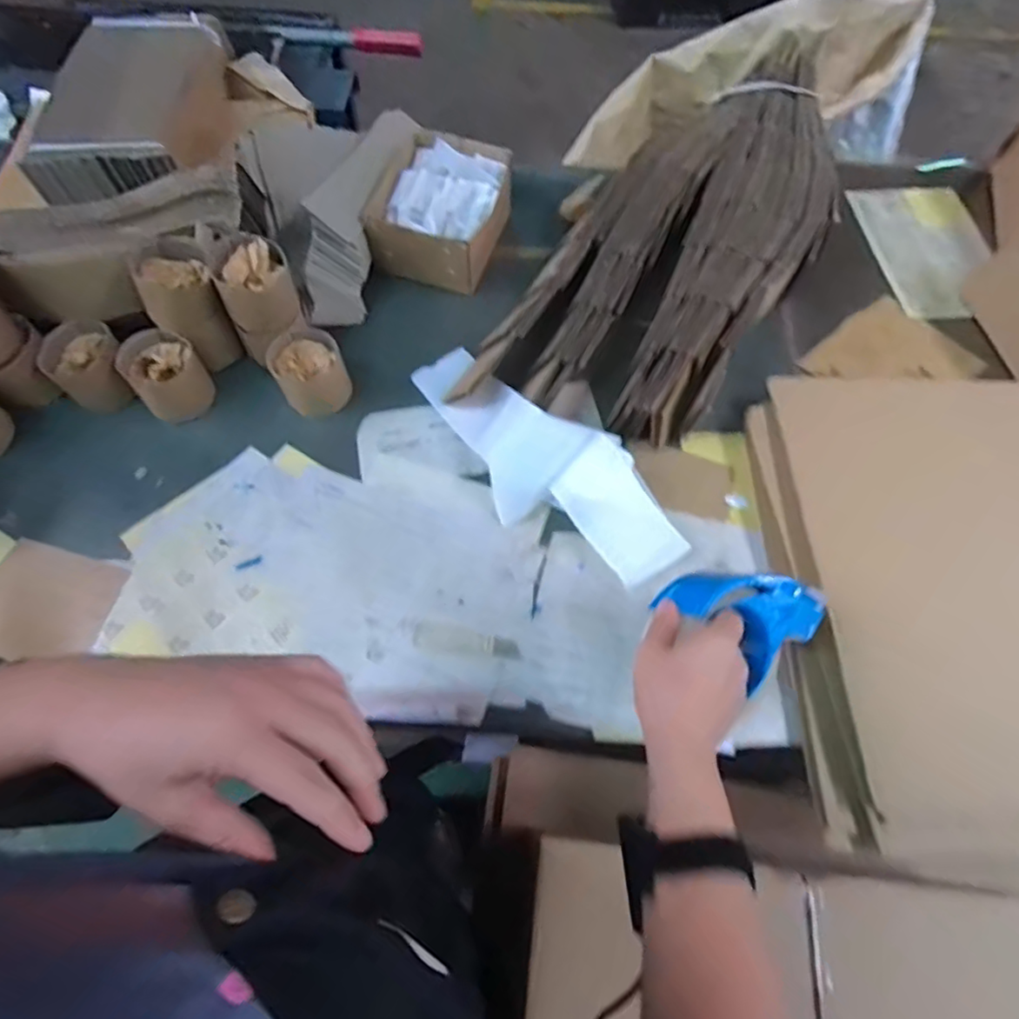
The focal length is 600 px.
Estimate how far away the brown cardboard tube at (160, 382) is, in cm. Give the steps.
Endpoints: (135, 334), (201, 417)
True span: about 12.8 cm
Span in pixels = sqrt((201 - 135)^2 + (417 - 334)^2) = 106 px
Distance from the camera = focal length * true span / span in pixels = 600 * 12.8 / 106 = 72.5 cm
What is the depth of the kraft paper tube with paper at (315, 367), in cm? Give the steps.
Endpoints: (293, 330), (325, 416)
True span: about 11.2 cm
Span in pixels = sqrt((325 - 293)^2 + (416 - 330)^2) = 92 px
Distance from the camera = focal length * true span / span in pixels = 600 * 11.2 / 92 = 73.0 cm
